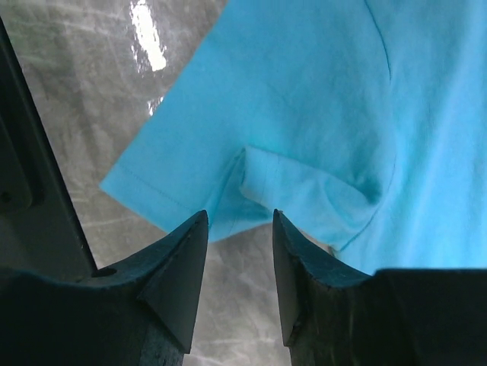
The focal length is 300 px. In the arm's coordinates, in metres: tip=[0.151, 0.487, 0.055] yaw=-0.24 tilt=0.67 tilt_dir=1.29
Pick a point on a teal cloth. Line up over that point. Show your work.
Teal cloth: at (335, 113)
Where the gripper would land: (239, 200)
Gap right in the image ≈ 0.057 m
Gap up in the image ≈ 0.051 m
Image right, in the arm's axes = (cos(yaw), sin(yaw)) = (cos(-0.24), sin(-0.24)) = (0.971, -0.238)
Image up, in the arm's axes = (-sin(yaw), cos(yaw)) = (0.238, 0.971)
Move = gap right × image right + gap up × image up = 0.057 × (0.971, -0.238) + 0.051 × (0.238, 0.971) = (0.067, 0.036) m
New position = tip + move = (0.151, 0.487) + (0.067, 0.036) = (0.218, 0.523) m
Length of the move = √(0.067² + 0.036²) = 0.076 m
Lined up before moving (within 0.02 m)? 0.076 ≥ 0.02, so no
